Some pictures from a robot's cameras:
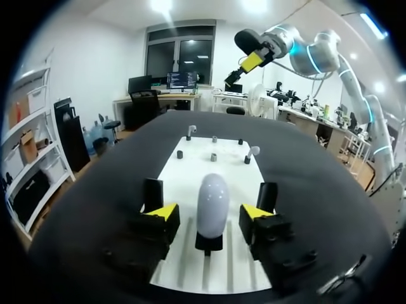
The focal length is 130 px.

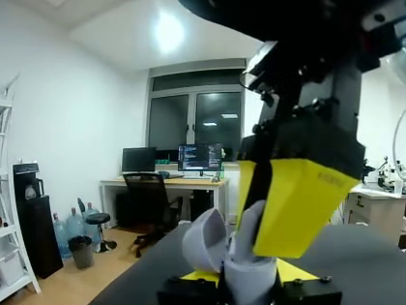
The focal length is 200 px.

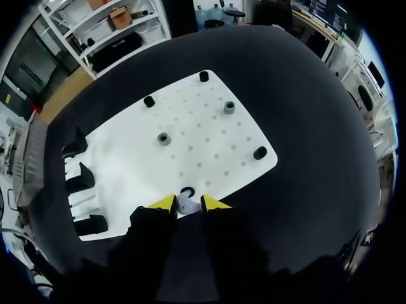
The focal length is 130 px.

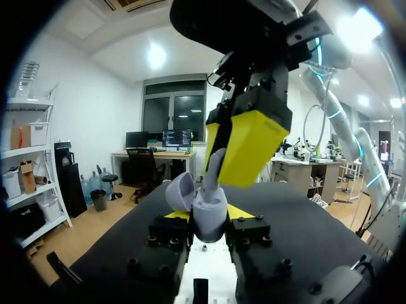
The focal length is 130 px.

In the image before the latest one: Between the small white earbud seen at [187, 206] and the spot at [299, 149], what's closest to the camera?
the small white earbud seen at [187, 206]
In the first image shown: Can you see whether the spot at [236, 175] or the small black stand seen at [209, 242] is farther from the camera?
the spot at [236, 175]
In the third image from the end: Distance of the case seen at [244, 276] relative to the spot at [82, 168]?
269.0 centimeters
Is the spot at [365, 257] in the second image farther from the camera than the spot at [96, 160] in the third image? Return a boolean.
true
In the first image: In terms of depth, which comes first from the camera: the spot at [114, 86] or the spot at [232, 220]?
the spot at [232, 220]
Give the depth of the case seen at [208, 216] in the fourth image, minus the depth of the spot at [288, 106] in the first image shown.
-141.2 centimeters
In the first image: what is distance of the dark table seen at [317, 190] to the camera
17.2 centimeters
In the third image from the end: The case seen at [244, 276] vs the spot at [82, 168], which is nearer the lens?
the case seen at [244, 276]
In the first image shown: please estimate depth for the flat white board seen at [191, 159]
23.5 centimeters
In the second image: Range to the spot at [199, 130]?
316.6 centimeters
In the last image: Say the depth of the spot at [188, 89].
287.7 centimeters
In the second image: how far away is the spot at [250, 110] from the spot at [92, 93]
225.2 centimeters
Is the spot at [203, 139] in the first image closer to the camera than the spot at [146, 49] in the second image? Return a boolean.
true
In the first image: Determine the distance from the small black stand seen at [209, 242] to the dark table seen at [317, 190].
21.1 centimeters
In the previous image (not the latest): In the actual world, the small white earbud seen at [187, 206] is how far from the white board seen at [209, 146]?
6.6 centimeters
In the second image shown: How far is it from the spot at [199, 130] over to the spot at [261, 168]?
308.8 centimeters
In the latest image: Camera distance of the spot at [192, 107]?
291.7 centimeters
